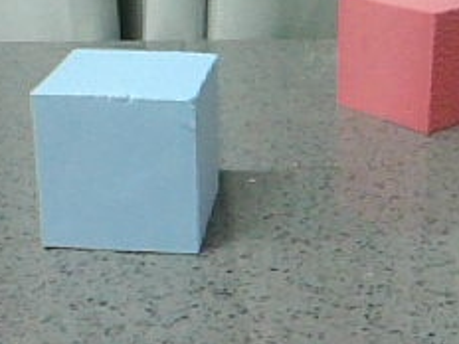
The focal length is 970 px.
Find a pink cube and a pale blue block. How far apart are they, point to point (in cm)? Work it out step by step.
Pink cube: pixel (426, 40), depth ~ 45.2 cm
Pale blue block: pixel (123, 119), depth ~ 34.4 cm
Gap in the image plane ~ 13.5 cm
Depth gap = 45.2 - 34.4 = 10.8 cm
Distance = sqrt(gap in the image plane**2 + depth gap**2) = sqrt(13.5**2 + 10.8**2) = 17.3 cm
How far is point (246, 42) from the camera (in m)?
0.628
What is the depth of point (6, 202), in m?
0.408
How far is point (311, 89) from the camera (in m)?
0.537
